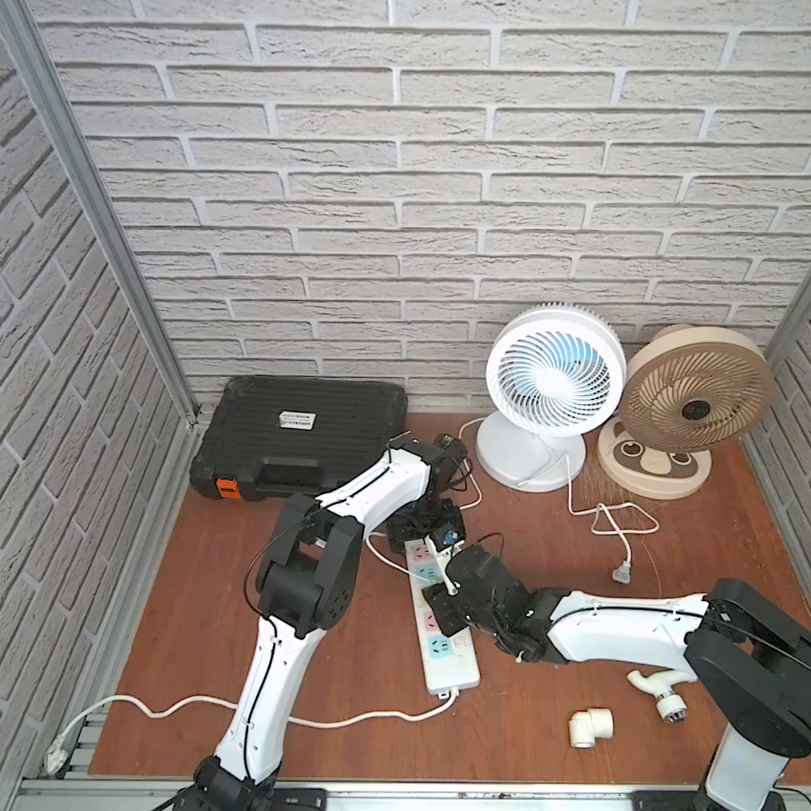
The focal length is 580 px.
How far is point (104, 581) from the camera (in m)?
0.97
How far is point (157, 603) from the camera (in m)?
0.97
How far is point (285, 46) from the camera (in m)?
0.76
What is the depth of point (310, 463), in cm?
104.5
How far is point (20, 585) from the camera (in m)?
0.77
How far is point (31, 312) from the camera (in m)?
0.77
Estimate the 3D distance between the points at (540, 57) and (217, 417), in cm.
80.3
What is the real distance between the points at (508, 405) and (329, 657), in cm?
49.8
